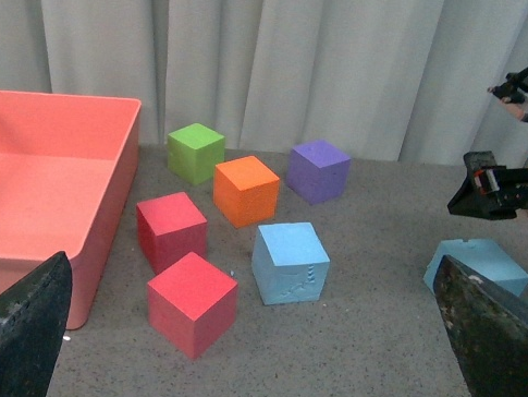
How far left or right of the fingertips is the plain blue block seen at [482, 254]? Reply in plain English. Approximately 0.26 meters to the right.
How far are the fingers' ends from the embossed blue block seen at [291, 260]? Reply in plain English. Distance is 0.33 meters.
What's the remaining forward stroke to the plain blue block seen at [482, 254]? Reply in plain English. 0.26 meters from the fingertips.
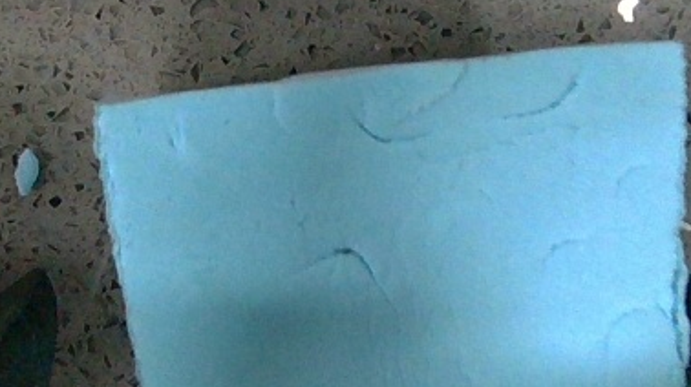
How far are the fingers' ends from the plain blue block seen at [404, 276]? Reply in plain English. Distance is 0.03 meters.
